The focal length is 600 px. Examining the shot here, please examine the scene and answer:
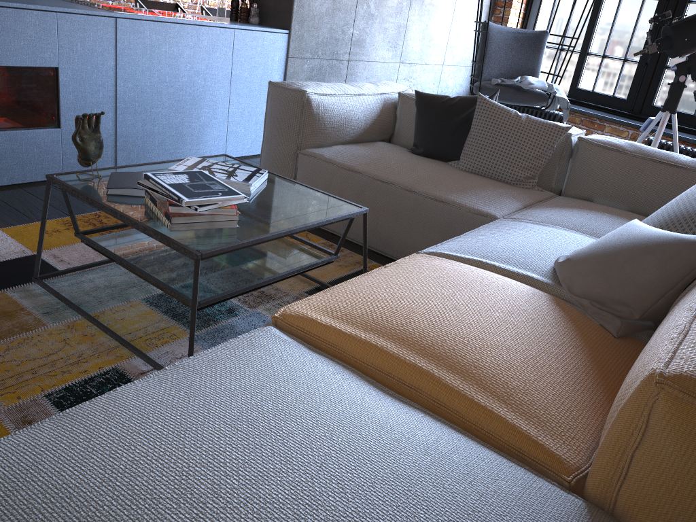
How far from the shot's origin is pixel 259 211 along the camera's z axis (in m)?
1.95

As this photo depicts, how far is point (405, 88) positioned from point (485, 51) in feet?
3.54

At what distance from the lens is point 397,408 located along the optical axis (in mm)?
1162

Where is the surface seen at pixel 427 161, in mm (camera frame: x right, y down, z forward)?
(401, -519, 3024)

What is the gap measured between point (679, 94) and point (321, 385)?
3829 millimetres

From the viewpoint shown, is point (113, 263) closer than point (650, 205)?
Yes

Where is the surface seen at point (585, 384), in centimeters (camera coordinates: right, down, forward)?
(52, 26, 131)

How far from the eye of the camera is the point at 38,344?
1776mm

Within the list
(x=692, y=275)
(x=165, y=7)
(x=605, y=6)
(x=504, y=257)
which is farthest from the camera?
(x=605, y=6)

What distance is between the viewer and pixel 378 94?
3400 millimetres

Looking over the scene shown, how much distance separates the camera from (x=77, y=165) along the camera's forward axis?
3.17 metres

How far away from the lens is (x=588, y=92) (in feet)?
18.5

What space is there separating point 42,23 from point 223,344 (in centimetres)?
226

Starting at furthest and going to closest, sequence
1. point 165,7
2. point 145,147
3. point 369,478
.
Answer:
point 165,7
point 145,147
point 369,478

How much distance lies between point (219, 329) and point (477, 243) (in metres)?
0.91

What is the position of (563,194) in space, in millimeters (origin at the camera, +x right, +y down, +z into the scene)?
(1078, -354, 3010)

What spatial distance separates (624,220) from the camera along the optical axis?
248 centimetres

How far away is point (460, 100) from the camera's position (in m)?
3.08

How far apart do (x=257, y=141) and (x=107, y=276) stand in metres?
2.13

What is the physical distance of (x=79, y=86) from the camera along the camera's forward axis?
303 cm

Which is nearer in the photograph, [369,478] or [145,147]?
[369,478]

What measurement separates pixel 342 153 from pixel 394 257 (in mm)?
602

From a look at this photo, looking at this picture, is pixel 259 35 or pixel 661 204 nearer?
pixel 661 204
